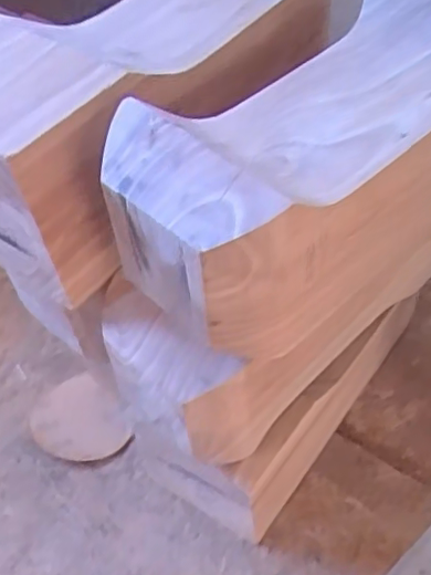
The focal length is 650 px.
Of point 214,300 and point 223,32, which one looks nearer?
point 214,300

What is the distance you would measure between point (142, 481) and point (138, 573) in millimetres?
82

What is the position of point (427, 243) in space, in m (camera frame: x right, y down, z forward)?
(0.158, -0.032, 0.480)

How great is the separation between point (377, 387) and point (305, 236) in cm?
34.2

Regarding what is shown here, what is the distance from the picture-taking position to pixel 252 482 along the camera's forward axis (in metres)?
0.430

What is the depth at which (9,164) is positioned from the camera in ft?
1.048

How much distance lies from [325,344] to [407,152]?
0.496ft

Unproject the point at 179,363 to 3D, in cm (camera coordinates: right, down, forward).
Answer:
(-2.0, 4.4, 37.7)

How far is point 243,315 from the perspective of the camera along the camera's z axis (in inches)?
12.64

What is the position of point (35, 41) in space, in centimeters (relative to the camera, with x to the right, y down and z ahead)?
(-9.8, -13.4, 37.9)

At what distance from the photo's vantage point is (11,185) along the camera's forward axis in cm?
33.5

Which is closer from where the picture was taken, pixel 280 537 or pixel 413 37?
pixel 413 37

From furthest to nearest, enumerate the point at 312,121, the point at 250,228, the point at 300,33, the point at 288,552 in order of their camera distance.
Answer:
the point at 288,552 > the point at 300,33 > the point at 312,121 > the point at 250,228

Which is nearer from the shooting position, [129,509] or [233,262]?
[233,262]

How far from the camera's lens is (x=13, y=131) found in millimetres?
325

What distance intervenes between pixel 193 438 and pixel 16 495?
0.790 ft

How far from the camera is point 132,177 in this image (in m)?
0.313

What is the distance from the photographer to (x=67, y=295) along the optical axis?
39.4cm

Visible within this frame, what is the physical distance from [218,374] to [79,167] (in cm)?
13.2

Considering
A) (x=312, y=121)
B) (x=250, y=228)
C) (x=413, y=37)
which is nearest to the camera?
(x=250, y=228)

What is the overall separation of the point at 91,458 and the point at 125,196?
13.28 inches

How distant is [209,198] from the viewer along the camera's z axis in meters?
0.291

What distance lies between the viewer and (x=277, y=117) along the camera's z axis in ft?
1.150
